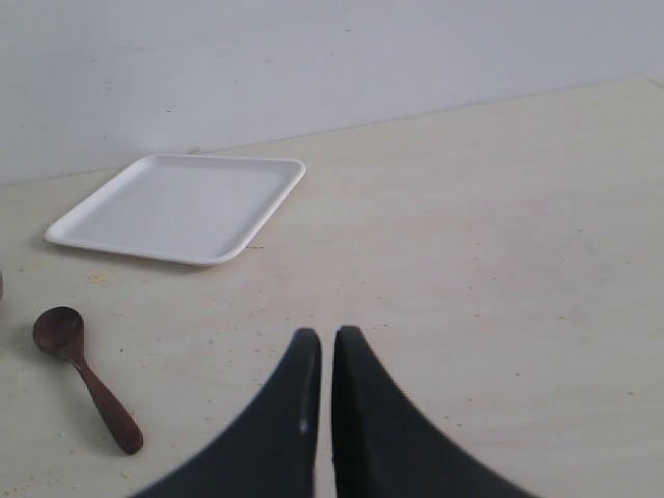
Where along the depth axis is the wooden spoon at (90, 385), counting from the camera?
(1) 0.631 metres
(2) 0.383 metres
(2) 0.383 metres
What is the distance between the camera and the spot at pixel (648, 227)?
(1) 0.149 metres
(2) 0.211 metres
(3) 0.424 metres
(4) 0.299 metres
(3) 0.424 metres
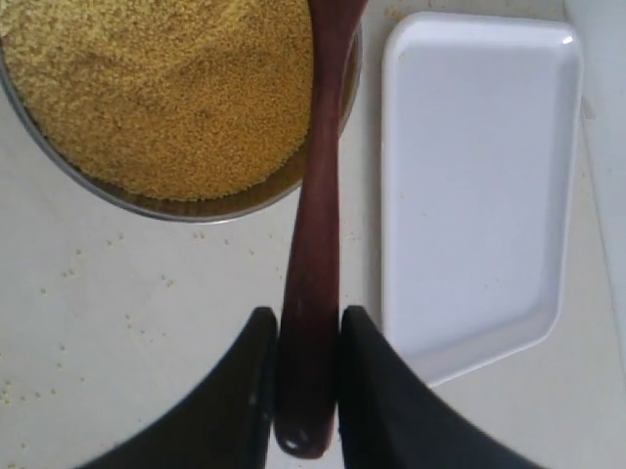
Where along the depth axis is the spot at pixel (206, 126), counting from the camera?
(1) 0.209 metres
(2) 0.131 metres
(1) 0.209 metres
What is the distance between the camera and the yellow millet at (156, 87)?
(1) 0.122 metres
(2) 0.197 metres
(2) 0.197 metres
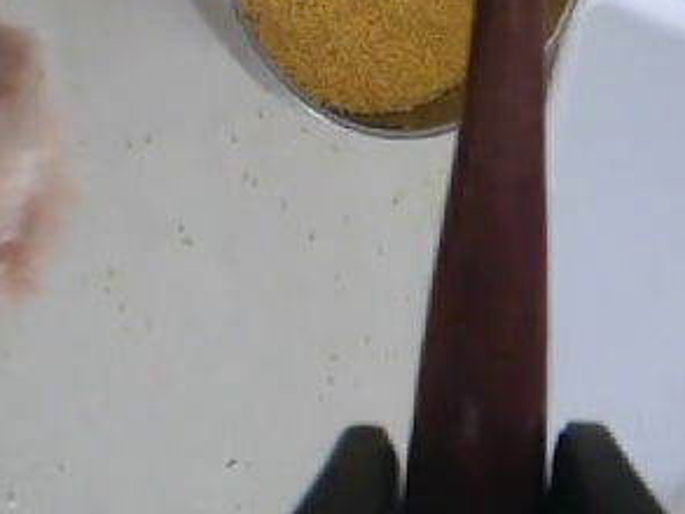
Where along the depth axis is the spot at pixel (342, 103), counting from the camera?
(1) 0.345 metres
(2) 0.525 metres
(1) 0.345 metres
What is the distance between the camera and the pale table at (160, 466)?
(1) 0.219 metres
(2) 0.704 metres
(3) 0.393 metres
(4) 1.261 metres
(3) 0.393 metres
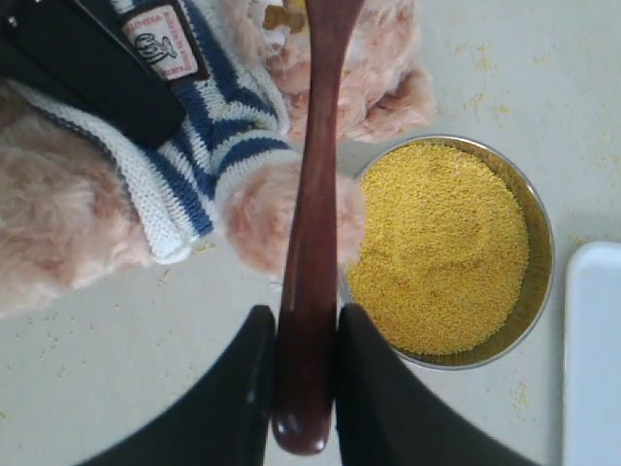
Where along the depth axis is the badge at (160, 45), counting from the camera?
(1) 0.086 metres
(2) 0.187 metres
(2) 0.187 metres
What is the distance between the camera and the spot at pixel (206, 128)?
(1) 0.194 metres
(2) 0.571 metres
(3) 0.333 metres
(1) 0.194 metres
